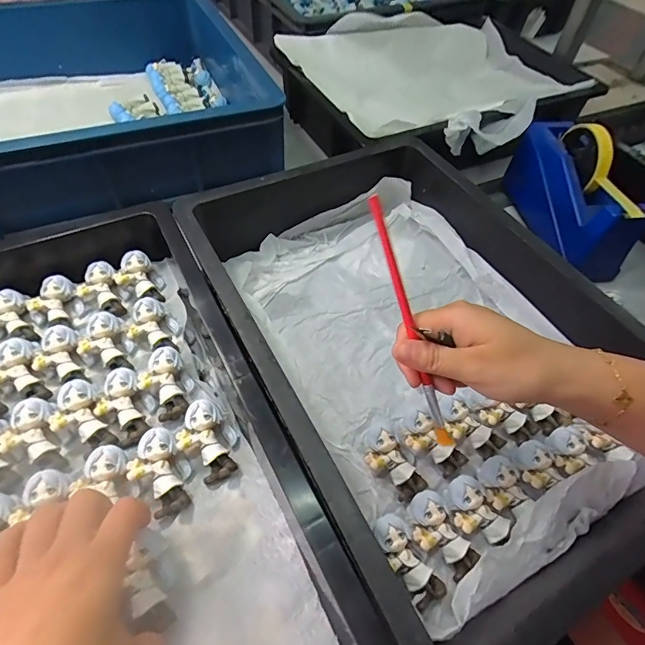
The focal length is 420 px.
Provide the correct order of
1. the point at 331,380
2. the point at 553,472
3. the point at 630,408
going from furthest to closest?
the point at 331,380 → the point at 553,472 → the point at 630,408

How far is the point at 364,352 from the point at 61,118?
62.9 cm

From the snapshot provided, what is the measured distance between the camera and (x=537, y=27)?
955 mm

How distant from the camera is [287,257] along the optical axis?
1.643 feet

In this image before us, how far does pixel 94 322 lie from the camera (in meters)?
0.373

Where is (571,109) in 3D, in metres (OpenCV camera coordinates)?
(0.384, -0.327, 0.641)

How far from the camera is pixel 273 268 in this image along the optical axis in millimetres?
488

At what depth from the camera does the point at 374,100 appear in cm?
63.8

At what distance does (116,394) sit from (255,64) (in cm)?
48.2

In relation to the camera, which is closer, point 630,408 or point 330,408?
point 630,408

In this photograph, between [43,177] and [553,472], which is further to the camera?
[43,177]

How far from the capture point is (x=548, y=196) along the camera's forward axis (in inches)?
20.87

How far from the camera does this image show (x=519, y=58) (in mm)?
730

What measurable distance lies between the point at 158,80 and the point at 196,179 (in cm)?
29.7

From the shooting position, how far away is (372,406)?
15.42 inches

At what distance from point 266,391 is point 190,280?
0.130m

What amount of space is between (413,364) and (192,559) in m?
0.205

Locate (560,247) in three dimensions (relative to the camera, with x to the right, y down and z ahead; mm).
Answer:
(298, -94, 522)

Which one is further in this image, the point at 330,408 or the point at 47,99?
the point at 47,99

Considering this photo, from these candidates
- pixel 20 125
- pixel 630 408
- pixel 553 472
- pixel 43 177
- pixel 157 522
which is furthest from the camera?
pixel 20 125

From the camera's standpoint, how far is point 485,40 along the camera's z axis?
2.584ft

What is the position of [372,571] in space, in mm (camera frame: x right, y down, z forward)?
(29, 144, 241)

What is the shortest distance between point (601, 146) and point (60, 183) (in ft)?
2.028
